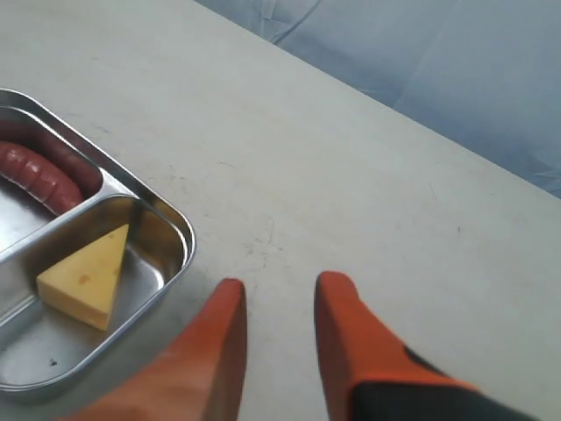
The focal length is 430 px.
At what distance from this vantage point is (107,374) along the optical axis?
282 millimetres

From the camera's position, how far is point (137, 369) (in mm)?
290

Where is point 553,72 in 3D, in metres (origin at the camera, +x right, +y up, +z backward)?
(0.352, 0.154, -0.561)

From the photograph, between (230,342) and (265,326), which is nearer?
(230,342)

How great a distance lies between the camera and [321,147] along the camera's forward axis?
51.8 centimetres

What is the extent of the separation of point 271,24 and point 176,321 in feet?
1.751

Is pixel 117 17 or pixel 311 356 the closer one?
pixel 311 356

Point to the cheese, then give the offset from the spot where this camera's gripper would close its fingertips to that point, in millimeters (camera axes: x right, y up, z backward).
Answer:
[87, 279], offset (-126, -23, -162)

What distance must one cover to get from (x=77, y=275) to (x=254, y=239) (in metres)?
0.155

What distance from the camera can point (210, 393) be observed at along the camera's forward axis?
67 millimetres

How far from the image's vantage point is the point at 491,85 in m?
0.604

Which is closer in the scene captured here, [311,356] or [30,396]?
[30,396]

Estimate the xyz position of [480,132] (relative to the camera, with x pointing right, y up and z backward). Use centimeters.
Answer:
(29.9, 9.0, -64.8)

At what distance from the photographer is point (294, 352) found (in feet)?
1.091

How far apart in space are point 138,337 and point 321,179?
0.255 m

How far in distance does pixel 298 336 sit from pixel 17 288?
201mm

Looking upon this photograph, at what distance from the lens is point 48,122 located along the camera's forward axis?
13.18 inches

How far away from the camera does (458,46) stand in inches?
23.39

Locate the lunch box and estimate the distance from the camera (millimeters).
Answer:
(181,231), 308 millimeters
